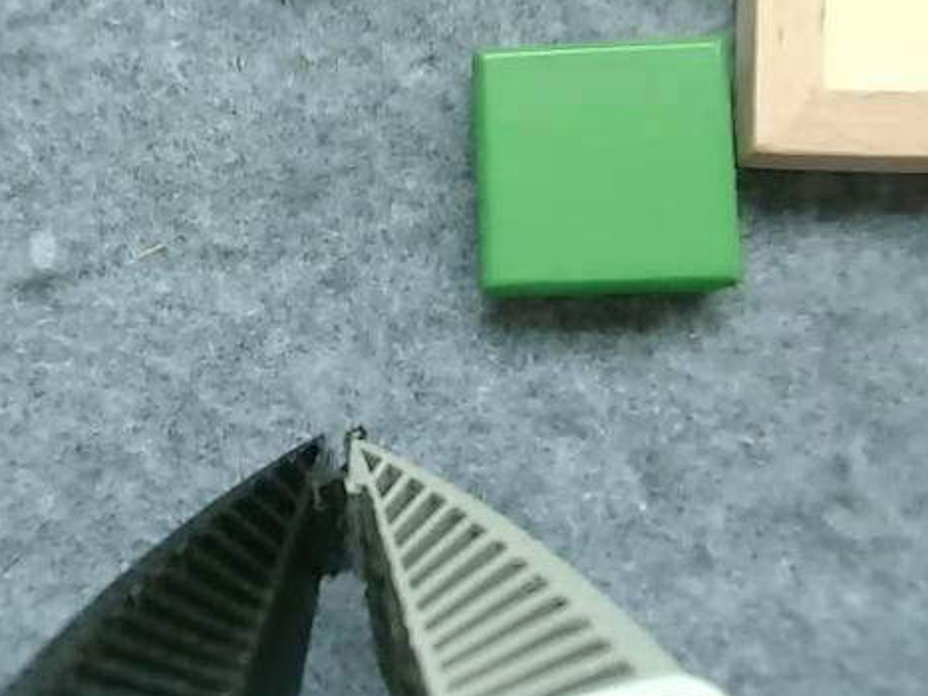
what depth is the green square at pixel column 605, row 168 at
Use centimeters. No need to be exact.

12

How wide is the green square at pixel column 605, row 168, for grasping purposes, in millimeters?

35

